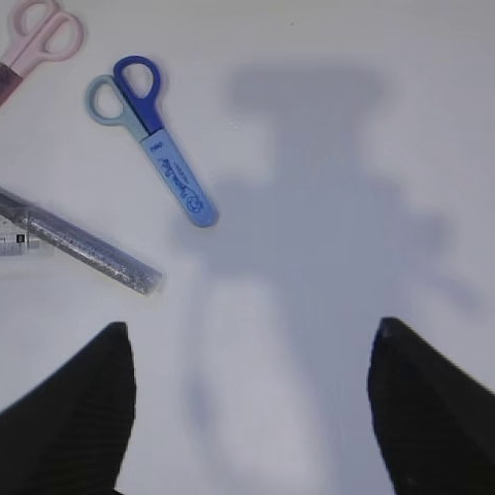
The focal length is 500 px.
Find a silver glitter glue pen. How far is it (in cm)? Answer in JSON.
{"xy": [66, 239], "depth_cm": 31.6}
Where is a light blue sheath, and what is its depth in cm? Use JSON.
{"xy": [154, 139], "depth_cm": 32.2}
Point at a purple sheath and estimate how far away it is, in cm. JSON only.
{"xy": [9, 72], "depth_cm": 34.0}
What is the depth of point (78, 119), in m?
0.337
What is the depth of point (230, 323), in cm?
31.0
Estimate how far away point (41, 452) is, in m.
0.071
